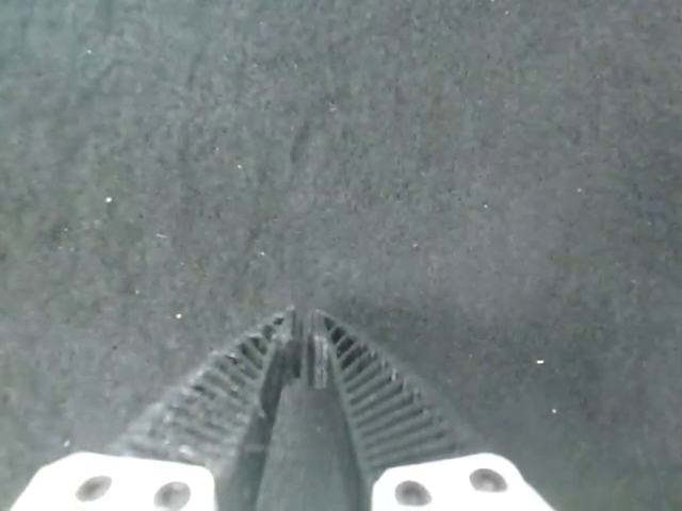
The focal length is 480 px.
Query: How far into the scene is pixel (651, 82), counting from the camera?
A) 88 millimetres
B) 238 millimetres
C) 145 millimetres
D) 392 millimetres
Result: C
Query: Estimate depth: pixel (578, 243).
A) 90 millimetres
B) 39 millimetres
C) 138 millimetres
D) 59 millimetres
Result: C
Query: From this vantage point, how far off is pixel (220, 122)?
A) 66 millimetres
B) 32 millimetres
C) 136 millimetres
Result: C
Query: How far is pixel (496, 411) from me, looking through this camera?
A) 68 millimetres
B) 257 millimetres
C) 35 millimetres
D) 132 millimetres
Result: D
Query: Give me the range from the camera to pixel (201, 136).
A) 275 millimetres
B) 560 millimetres
C) 66 millimetres
D) 135 millimetres
Result: D
